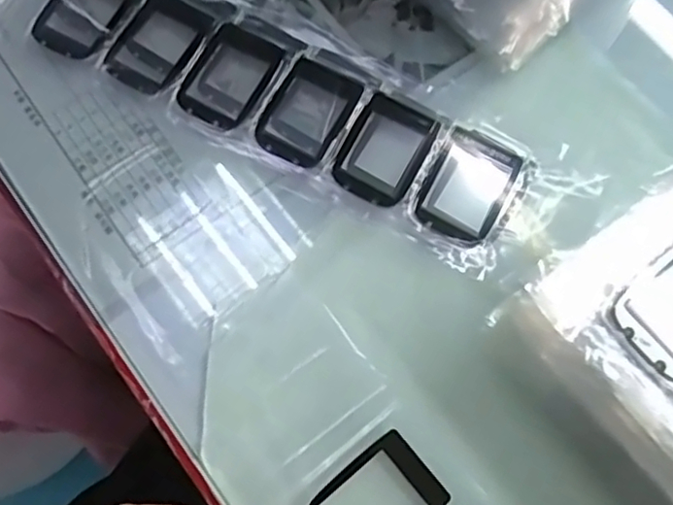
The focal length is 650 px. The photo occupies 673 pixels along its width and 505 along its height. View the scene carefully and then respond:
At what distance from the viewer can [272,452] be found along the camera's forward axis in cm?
26.6

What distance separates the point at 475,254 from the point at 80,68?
20.7 cm

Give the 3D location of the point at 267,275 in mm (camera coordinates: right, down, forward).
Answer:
(-31, 10, 289)

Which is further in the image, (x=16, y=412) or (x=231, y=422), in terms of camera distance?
(x=16, y=412)

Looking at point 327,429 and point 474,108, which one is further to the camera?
point 474,108

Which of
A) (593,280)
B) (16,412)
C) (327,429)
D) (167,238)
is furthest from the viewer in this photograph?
(16,412)

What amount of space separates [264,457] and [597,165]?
0.198 meters

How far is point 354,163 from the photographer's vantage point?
0.988 ft

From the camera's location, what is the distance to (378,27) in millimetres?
335

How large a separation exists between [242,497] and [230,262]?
0.099 meters

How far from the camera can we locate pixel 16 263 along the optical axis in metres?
0.475

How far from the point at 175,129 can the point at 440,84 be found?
0.431 ft

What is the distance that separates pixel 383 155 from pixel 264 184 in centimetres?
5.7

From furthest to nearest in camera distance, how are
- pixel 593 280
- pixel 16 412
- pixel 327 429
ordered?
pixel 16 412
pixel 327 429
pixel 593 280

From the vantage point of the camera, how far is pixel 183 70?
0.312 m

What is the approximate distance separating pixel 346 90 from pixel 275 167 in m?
0.052

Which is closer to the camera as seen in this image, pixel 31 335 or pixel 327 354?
pixel 327 354

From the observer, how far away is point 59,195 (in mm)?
294

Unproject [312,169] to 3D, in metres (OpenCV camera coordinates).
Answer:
(-0.011, -0.038, 0.300)

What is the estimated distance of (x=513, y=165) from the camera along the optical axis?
0.304 metres

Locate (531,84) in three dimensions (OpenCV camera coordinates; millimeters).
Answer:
(97, -83, 327)

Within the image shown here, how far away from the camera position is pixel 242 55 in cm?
31.9

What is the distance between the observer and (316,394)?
0.272 m
